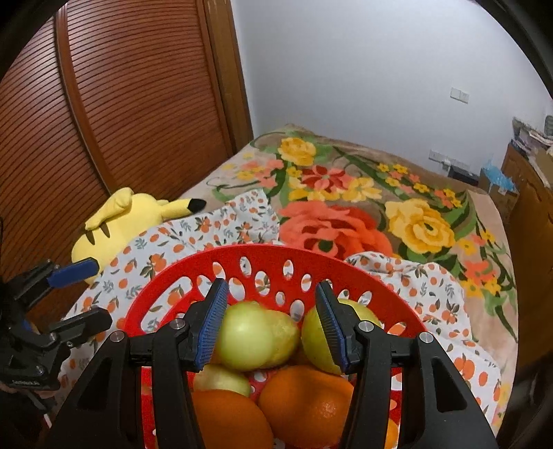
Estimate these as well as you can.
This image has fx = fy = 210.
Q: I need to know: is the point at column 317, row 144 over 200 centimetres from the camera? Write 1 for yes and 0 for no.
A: 0
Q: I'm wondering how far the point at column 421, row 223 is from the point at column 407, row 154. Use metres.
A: They're about 1.284 metres apart.
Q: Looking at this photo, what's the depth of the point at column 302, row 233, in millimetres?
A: The depth is 687 millimetres.
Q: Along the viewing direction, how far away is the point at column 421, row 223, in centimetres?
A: Around 65.2 centimetres.
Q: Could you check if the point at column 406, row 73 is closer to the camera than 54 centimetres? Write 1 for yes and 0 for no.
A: 0
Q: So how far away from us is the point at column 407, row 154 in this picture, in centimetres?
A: Around 154.1 centimetres.
